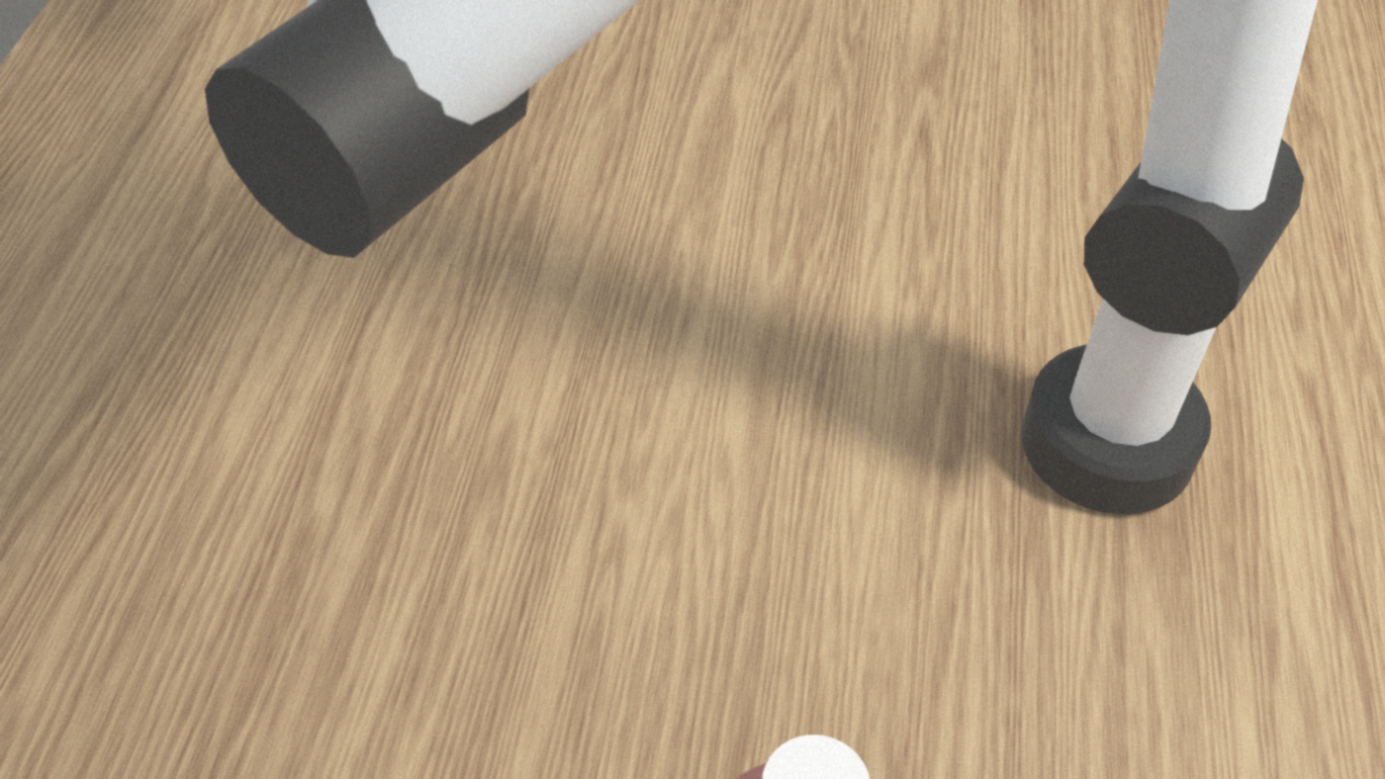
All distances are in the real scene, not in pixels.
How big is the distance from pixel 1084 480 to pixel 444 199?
38.8 cm

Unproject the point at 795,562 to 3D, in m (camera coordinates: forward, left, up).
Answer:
(0.651, -0.048, -0.080)

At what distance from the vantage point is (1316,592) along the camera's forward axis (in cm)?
64.2

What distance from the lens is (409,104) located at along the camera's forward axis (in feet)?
1.28

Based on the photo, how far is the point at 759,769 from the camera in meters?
0.44

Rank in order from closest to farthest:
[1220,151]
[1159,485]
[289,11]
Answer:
[1220,151] < [1159,485] < [289,11]

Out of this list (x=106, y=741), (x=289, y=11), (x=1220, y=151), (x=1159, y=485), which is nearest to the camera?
(x=1220, y=151)

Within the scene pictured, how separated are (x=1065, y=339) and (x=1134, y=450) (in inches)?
4.13

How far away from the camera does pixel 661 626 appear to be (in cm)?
63.0

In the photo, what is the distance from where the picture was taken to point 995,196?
0.81 m

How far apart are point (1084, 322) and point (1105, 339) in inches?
5.20

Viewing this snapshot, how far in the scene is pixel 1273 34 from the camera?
1.581 feet

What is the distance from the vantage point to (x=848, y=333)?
29.16 inches

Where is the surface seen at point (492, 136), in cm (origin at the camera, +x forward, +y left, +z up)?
(42.5, 6.1, 7.6)

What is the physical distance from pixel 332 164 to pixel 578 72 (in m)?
0.51

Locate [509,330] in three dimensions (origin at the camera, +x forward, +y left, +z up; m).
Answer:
(0.741, 0.096, 0.031)

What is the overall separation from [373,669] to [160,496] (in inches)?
5.79

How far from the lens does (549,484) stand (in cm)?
67.8

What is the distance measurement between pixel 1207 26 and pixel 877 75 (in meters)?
0.40

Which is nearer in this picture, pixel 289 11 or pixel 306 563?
pixel 306 563

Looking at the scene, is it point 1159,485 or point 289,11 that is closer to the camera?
point 1159,485

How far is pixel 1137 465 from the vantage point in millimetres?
644
